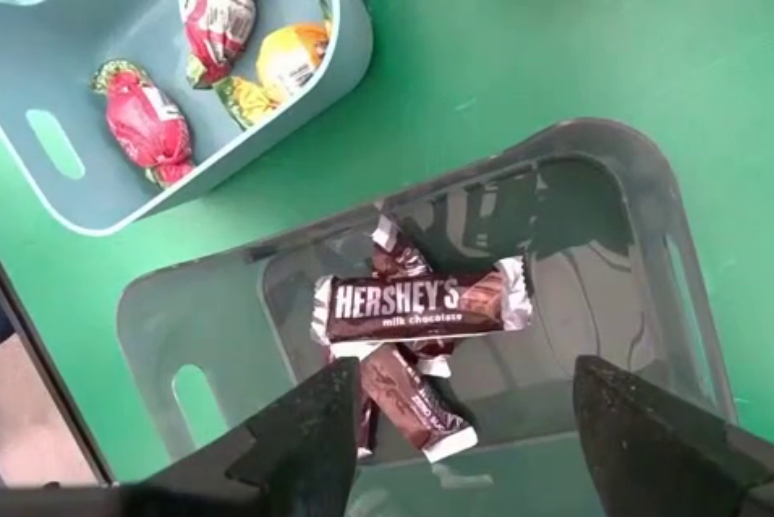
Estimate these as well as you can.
Teleop question: on the wrist feed, do I drive up or down to aim at the teal bin seen at x=486, y=516? down
What's the planar correction from the current tool axis to the light blue bin seen at x=38, y=46? Give it in inches. Round it. Count right and down as positive. [-7, -3]
Tell me whether the jaws would still fall short of the teal bin seen at x=486, y=516 once pushed 7 inches along their axis. True or false? False.
gripper to the teal bin seen at x=486, y=516: go left or go right? right
